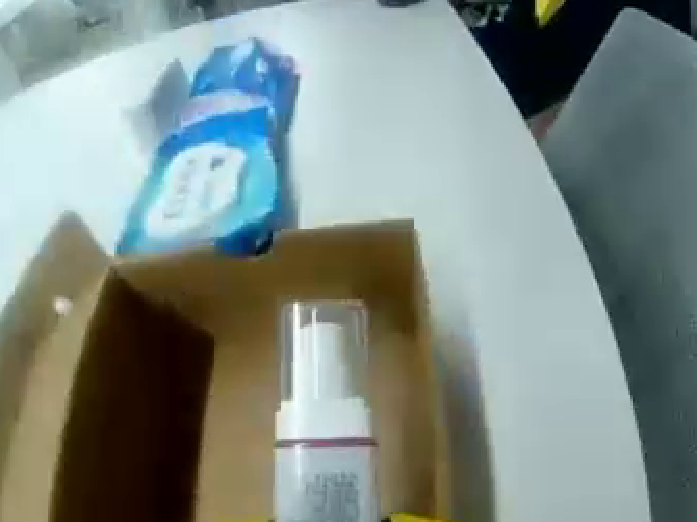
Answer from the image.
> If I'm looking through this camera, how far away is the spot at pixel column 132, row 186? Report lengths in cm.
39.4 cm
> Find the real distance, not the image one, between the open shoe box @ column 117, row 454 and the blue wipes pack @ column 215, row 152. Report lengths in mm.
248 mm
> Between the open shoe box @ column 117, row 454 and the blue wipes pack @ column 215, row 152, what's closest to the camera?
The open shoe box
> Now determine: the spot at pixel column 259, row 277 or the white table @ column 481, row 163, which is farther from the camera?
The white table @ column 481, row 163
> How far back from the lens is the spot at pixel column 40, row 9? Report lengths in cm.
307.7 cm
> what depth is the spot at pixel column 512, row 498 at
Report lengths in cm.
19.0 cm
